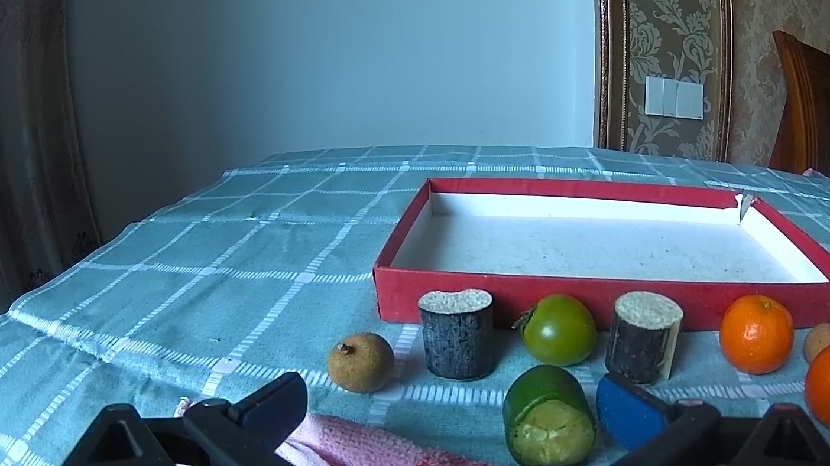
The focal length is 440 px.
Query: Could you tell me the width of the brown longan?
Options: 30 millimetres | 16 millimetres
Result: 30 millimetres
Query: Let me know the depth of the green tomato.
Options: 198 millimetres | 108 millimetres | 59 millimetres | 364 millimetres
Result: 198 millimetres
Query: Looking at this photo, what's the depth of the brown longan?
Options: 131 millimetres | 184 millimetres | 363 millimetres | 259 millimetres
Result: 184 millimetres
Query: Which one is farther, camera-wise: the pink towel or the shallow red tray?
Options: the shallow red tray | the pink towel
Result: the shallow red tray
